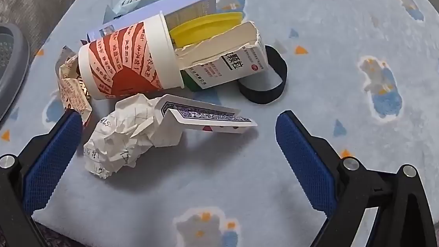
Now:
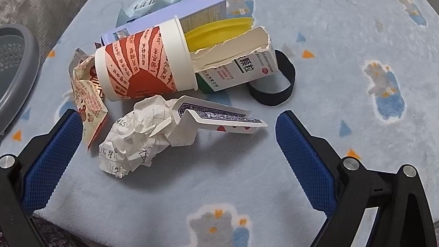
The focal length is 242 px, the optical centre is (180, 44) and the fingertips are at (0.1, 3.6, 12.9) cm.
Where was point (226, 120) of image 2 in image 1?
[212, 119]
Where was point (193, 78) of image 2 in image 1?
[179, 76]
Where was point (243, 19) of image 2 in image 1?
[232, 14]
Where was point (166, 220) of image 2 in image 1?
[151, 223]
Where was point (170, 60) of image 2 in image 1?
[154, 57]
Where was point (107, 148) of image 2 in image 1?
[90, 149]
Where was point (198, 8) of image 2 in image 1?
[186, 3]
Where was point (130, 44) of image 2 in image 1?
[114, 41]
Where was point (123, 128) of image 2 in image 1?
[106, 128]
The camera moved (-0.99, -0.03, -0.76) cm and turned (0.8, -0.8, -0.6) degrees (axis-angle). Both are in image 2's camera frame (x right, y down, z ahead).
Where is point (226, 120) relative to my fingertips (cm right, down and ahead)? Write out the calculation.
Same point in image 1: (212, 119)
Lens distortion: too large to triangulate
Depth by eye ≈ 17.1 cm
Right of the camera ≈ 3.5 cm
Down from the camera ≈ 5.6 cm
Offset = (right, down, depth) - fingertips = (3.5, 5.6, 17.1) - (0.1, 3.6, 12.9) = (3.4, 2.0, 4.2) cm
Would closing now pinch that exact spot? no
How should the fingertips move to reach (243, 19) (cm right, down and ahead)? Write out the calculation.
Same point in image 1: (232, 14)
Lens distortion: small
With the camera's turn undone = (232, 14) rotated by (-0.8, 0.8, 0.6) degrees = (236, 18)
Disparity in x = 236 - 243 = -7 px, too small to triangulate
Depth by eye ≈ 22.7 cm
Right of the camera ≈ 6.1 cm
Down from the camera ≈ -2.4 cm
Offset = (right, down, depth) - fingertips = (6.1, -2.4, 22.7) - (0.1, 3.6, 12.9) = (6.0, -6.0, 9.8) cm
Would closing now pinch that exact spot? no
